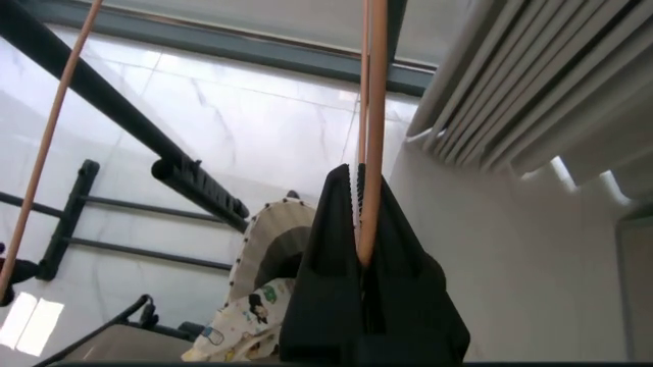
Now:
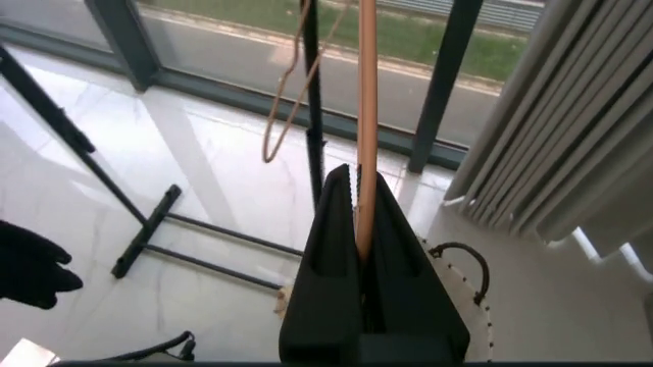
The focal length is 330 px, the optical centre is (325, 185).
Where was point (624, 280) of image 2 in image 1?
[599, 206]
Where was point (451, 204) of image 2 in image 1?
[415, 139]
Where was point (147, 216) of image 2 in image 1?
[61, 207]
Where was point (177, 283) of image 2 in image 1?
[116, 277]
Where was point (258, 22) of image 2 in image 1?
out of view
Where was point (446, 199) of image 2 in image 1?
[409, 135]
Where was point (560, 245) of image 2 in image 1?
[535, 175]
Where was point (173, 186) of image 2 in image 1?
[87, 161]
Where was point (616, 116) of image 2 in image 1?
[624, 35]
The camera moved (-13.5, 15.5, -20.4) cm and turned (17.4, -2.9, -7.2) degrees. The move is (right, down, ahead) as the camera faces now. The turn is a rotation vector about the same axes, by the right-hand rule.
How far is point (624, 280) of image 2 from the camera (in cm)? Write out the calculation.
Match in image 1: (599, 206)
Lens distortion: small
Without the rotation = (599, 206) rotated by (-17.4, 2.9, 7.2) degrees = (643, 357)
Shift in y = 357 - 280 = 77 px
Pixels from centre = 357 - 185 = 172 px
Depth = (focal length · move down - pixels from centre · move ahead) / shift = (330 · 15.5 - 172 · (-20.4)) / 77 = (5115 - (-3508.8)) / 77 = 8623.8 / 77 = 112.0 cm
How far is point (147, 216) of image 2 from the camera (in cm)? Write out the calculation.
Match in image 1: (61, 207)
Lens distortion: small
Without the rotation = (61, 207) rotated by (-17.4, 2.9, 7.2) degrees = (68, 276)
Shift in x = 68 - 147 = -79 px
Pixels from centre = 68 - 325 = -257 px
Depth = (focal length · move right - pixels from centre · move ahead) / shift = (330 · (-13.5) - (-257) · (-20.4)) / (-79) = (-4455 - 5242.8) / (-79) = -9697.8 / (-79) = 122.8 cm
